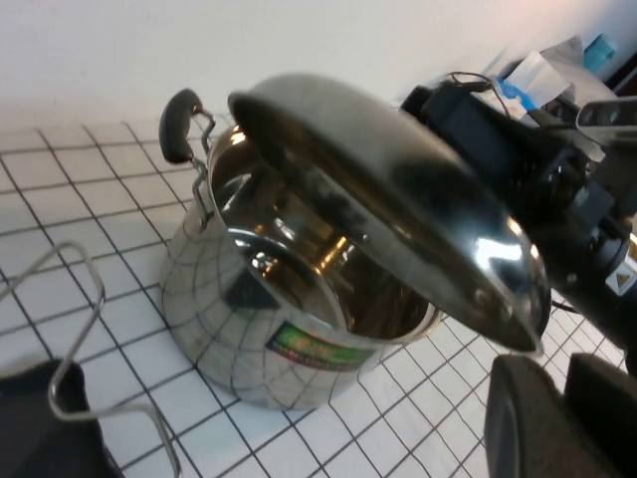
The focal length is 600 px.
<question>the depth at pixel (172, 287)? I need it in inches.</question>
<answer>19.3 inches</answer>
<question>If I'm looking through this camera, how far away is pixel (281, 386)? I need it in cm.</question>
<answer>46.6 centimeters</answer>
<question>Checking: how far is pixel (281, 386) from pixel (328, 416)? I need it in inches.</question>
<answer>4.7 inches</answer>
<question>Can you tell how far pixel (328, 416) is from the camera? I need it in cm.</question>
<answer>56.7 centimeters</answer>
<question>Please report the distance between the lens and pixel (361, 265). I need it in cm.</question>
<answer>57.5 centimeters</answer>
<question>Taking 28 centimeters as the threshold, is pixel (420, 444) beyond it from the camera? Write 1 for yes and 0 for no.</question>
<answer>1</answer>
